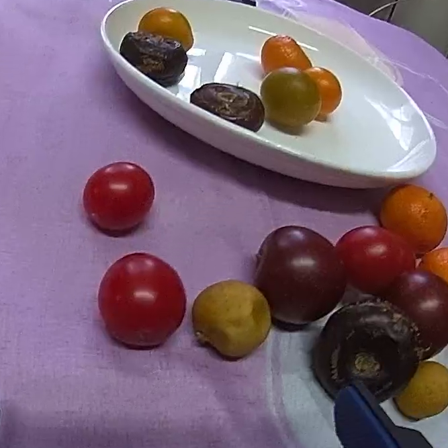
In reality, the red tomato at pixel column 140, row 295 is 1.2 in wide.
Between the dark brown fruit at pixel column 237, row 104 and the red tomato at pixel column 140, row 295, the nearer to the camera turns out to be the red tomato.
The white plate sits 10.7 in from the camera.
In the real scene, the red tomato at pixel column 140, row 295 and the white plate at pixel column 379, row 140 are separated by 9.6 in, point to point.
